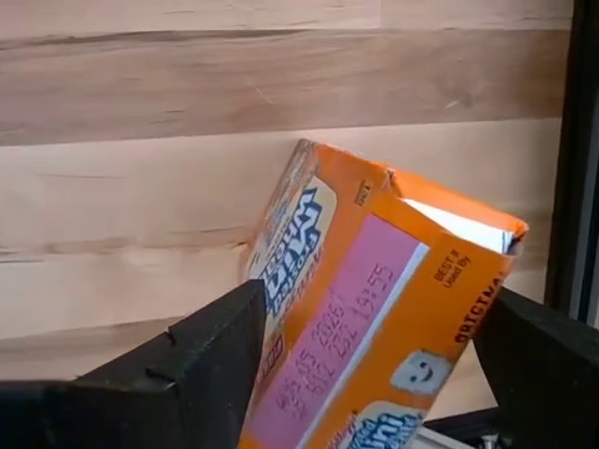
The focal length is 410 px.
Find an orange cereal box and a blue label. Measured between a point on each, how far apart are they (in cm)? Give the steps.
Orange cereal box: pixel (381, 253), depth ≈ 8.6 cm
Blue label: pixel (383, 432), depth ≈ 9.0 cm
Difference in the image plane ≈ 4.0 cm
Depth difference = 9.0 − 8.6 = 0.4 cm
Distance = √(difference in the image plane² + depth difference²) = √(4.0² + 0.4²) = 4.0 cm
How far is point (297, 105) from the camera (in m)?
0.191
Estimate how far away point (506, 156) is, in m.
0.222
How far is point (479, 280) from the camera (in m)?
0.082
